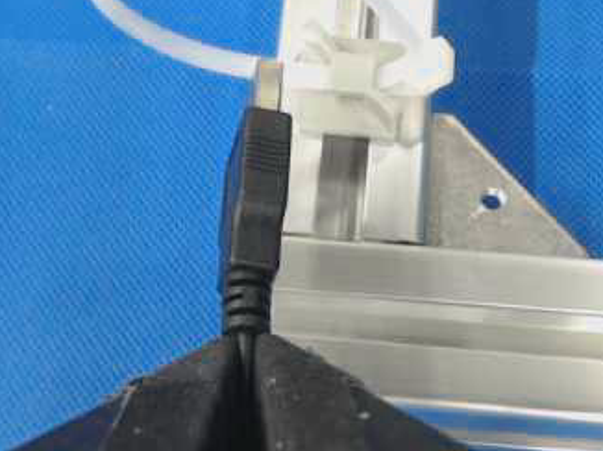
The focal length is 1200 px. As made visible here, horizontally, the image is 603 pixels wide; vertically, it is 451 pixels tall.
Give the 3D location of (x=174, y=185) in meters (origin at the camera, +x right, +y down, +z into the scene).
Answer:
(-0.026, -0.008, 0.247)

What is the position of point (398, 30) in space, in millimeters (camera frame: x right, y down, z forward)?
(16, -32, 203)

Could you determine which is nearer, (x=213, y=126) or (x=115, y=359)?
(x=115, y=359)

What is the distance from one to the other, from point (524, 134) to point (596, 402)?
7.2 centimetres

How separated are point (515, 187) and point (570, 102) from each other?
4.4 cm

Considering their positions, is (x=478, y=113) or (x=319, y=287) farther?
(x=478, y=113)

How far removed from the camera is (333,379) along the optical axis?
124 millimetres

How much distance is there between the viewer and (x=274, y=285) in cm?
20.7

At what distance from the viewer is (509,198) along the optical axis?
0.216 metres

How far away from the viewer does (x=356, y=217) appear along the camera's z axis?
21.4 centimetres

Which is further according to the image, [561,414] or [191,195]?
[191,195]

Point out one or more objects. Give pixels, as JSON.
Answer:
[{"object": "wire", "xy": [256, 213]}]

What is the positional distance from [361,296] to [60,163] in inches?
3.12

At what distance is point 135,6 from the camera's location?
0.881 feet

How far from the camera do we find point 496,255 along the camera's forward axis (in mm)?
206

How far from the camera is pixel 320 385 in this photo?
122 millimetres

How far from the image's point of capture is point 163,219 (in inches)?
9.60
